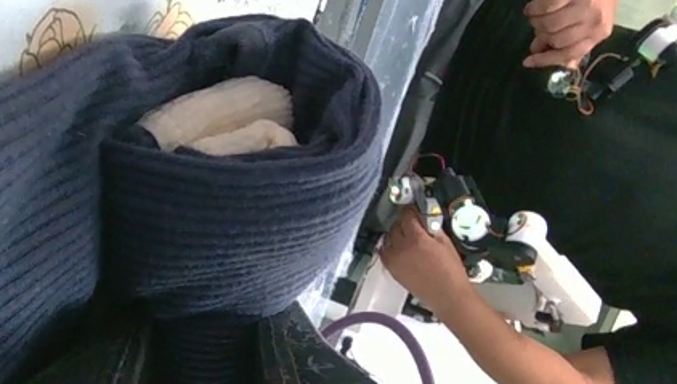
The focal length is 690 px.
- From where this photo was taken, how far away is the spot at (435,53) (centimeters)? Just the number.
= 86.8
- Is it the case that the spot at (210,253) lies farther from the camera than the spot at (7,270)? Reply YES or NO.
= YES.
- Q: distance between the spot at (7,270) and the spot at (655,183) (centimeters)? Just the number.
= 102.2
- What's the distance from my viewpoint to the spot at (655,183) (centimeters)? Just the number.
= 99.5
- farther from camera: the spot at (7,74) or the spot at (324,253)?
= spot at (324,253)
